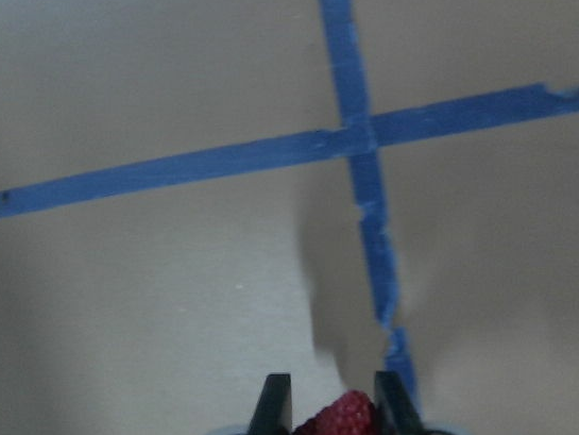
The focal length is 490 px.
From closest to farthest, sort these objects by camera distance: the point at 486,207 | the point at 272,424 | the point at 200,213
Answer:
1. the point at 272,424
2. the point at 486,207
3. the point at 200,213

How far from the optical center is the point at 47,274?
19.2 centimetres

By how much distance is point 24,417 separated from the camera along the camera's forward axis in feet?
0.69

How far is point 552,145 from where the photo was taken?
14.1 cm

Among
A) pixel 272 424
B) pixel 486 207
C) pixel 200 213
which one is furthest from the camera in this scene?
pixel 200 213

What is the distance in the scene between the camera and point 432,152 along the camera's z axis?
150mm

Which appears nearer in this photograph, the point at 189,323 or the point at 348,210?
the point at 348,210

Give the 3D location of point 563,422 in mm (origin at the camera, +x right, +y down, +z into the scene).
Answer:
(88, 66, 156)

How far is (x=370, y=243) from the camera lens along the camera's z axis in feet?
0.52

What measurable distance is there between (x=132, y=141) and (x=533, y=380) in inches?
6.10

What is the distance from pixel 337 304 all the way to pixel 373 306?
0.01 metres

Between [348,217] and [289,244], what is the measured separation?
0.87 inches

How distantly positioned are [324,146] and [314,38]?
1.28 inches

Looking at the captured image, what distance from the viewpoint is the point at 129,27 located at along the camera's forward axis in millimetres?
165

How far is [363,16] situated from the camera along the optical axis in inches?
5.79

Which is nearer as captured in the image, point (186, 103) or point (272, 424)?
point (272, 424)

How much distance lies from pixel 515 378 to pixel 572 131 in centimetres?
7.8

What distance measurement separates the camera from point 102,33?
0.17 meters

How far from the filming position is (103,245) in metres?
0.18

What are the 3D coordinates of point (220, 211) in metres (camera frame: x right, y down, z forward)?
(-0.024, -0.002, 0.170)

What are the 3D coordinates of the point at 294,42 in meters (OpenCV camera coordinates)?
(0.002, -0.054, 0.153)

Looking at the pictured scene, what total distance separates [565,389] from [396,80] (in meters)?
0.11
